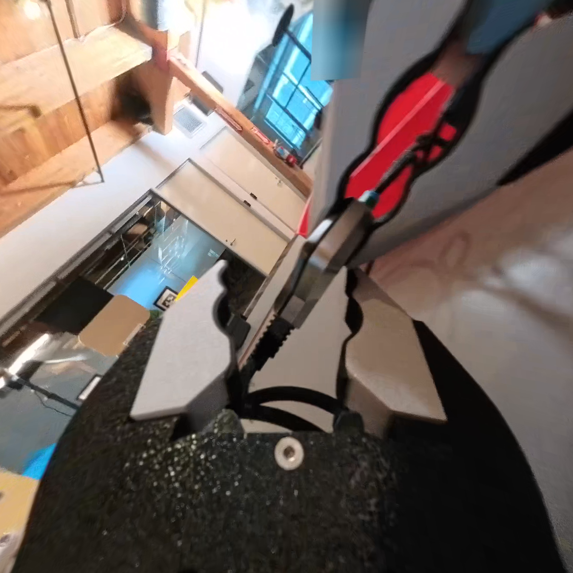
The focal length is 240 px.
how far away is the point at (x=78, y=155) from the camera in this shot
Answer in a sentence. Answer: The point at (x=78, y=155) has a depth from the camera of 134.3 inches.
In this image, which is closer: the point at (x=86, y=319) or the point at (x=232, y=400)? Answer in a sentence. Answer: The point at (x=86, y=319) and the point at (x=232, y=400) differ in depth, and the closer of them is the point at (x=232, y=400).
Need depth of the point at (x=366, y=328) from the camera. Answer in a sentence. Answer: The camera is separated from the point at (x=366, y=328) by 3.4 inches.
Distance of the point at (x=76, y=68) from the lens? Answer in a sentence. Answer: The distance between the lens and the point at (x=76, y=68) is 99.1 inches.
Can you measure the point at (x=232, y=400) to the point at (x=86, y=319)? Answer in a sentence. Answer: The actual distance between the point at (x=232, y=400) and the point at (x=86, y=319) is close to 68.8 inches.
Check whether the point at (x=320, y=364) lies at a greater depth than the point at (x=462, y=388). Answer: Yes
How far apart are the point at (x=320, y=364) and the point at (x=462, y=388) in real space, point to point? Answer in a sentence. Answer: A straight line from the point at (x=320, y=364) to the point at (x=462, y=388) would be 9.5 inches long.
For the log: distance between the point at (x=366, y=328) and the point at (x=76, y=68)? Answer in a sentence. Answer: The point at (x=76, y=68) lies at a distance from the point at (x=366, y=328) of about 158.3 inches.
